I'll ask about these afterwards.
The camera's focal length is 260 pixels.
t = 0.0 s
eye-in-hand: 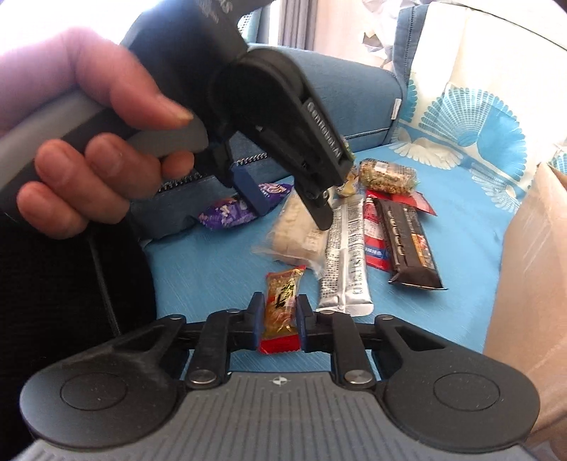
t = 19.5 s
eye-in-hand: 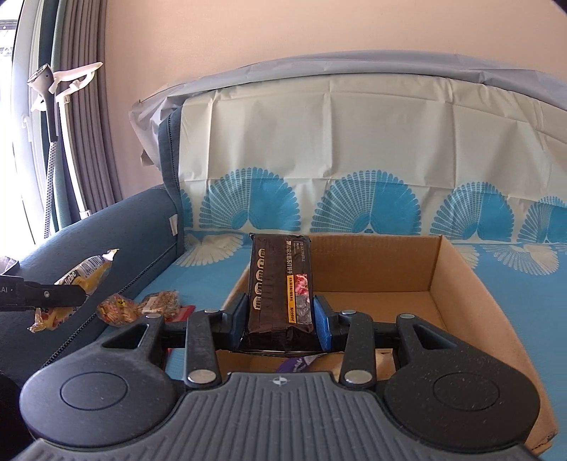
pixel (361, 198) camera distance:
59.5 cm
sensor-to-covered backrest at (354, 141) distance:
57.3 cm
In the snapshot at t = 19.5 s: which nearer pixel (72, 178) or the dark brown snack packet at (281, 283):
the dark brown snack packet at (281, 283)
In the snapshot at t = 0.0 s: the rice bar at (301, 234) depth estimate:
20.4 cm
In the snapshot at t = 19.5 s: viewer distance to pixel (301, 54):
65.8 cm
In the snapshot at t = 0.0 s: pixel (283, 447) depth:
3.6 cm
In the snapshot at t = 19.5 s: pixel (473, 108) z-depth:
48.2 cm
